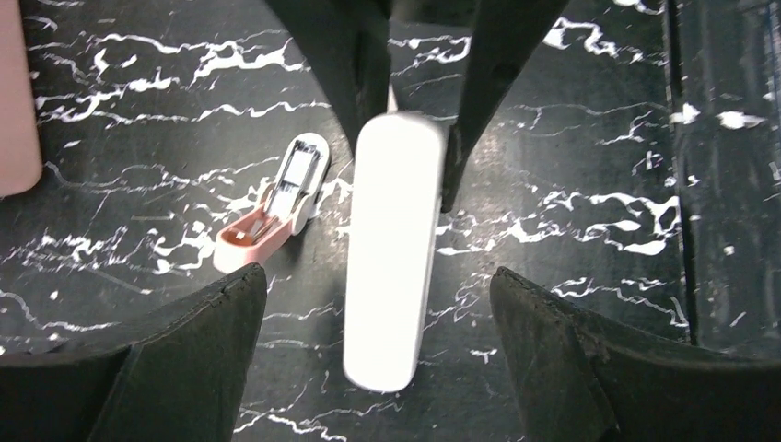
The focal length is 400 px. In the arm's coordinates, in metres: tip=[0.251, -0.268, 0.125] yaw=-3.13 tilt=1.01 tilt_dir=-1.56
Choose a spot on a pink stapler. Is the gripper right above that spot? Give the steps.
Pink stapler: at (256, 235)
Spot straight below the gripper: (376, 272)
Error right in the picture ≈ -0.068 m
Error up in the picture ≈ 0.021 m
Picture right, in the arm's axes = (cos(yaw), sin(yaw)) = (cos(-3.13), sin(-3.13)) = (-1.000, -0.012)
Picture up, in the arm's axes = (-sin(yaw), cos(yaw)) = (0.012, -1.000)
Move = error right · picture right + error up · picture up = -0.068 · (-1.000, -0.012) + 0.021 · (0.012, -1.000) = (0.068, -0.020) m
Target = tip + move = (0.251, -0.268) + (0.068, -0.020) = (0.319, -0.288) m
Length of the move = √(0.068² + (-0.020)²) = 0.071 m
Lined up (within 0.02 m)? 0.071 ≥ 0.02, so no
